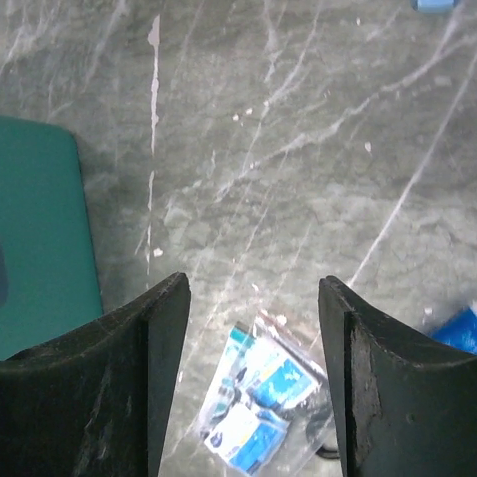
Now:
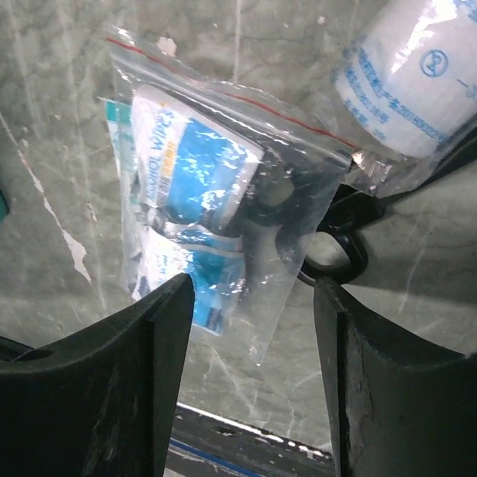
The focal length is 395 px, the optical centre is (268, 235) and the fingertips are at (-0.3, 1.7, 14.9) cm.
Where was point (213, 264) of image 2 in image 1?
[270, 433]
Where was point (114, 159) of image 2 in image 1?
[220, 355]
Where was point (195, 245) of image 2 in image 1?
[265, 420]
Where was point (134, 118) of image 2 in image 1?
[256, 348]
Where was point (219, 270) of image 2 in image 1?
[272, 437]
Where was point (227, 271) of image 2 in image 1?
[275, 439]
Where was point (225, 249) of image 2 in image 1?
[280, 426]
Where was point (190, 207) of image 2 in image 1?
[267, 399]
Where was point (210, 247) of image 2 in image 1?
[272, 423]
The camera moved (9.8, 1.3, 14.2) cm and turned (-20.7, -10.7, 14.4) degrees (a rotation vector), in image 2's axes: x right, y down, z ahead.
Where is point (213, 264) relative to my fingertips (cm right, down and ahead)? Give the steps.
Match in image 1: (270, 433)
Lens distortion: small
Corrected for the turn = (270, 433) rotated by (20.7, 10.7, -14.4) degrees = (370, 265)
Shift in x = 370 − 213 = 157 px
Pixels from centre = 370 − 268 = 102 px
Depth = (focal length × move right − pixels from centre × move ahead) ÷ shift = (395 × 9.8 − 102 × 14.2) ÷ 157 = (3871 − 1448.4) ÷ 157 = 2422.6 ÷ 157 = 15.4 cm
Right of the camera = (x − centre x) × depth ÷ focal length = (213 − 268) × 15.4 ÷ 395 = -2.1 cm
Down from the camera = (y − centre y) × depth ÷ focal length = (264 − 235) × 15.4 ÷ 395 = 1.1 cm
Offset = (right, down, depth) − fingertips = (-2.1, 1.1, 15.4) − (-0.3, 1.7, 14.9) = (-1.8, -0.6, 0.5) cm
Between the fingers? maybe
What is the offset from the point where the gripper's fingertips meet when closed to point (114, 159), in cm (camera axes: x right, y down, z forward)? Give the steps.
Match in image 1: (220, 355)
Lens distortion: small
Corrected for the turn = (220, 355) rotated by (20.7, 10.7, -14.4) degrees = (307, 208)
Shift in x = 307 − 114 = 193 px
Pixels from centre = 307 − 268 = 39 px
Depth = (focal length × move right − pixels from centre × move ahead) ÷ shift = (395 × 9.8 − 39 × 14.2) ÷ 193 = (3871 − 553.8) ÷ 193 = 3317.2 ÷ 193 = 17.2 cm
Right of the camera = (x − centre x) × depth ÷ focal length = (114 − 268) × 17.2 ÷ 395 = -6.7 cm
Down from the camera = (y − centre y) × depth ÷ focal length = (159 − 235) × 17.2 ÷ 395 = -3.3 cm
Offset = (right, down, depth) − fingertips = (-6.7, -3.3, 17.2) − (-0.3, 1.7, 14.9) = (-6.4, -5.0, 2.3) cm
Between the fingers? no
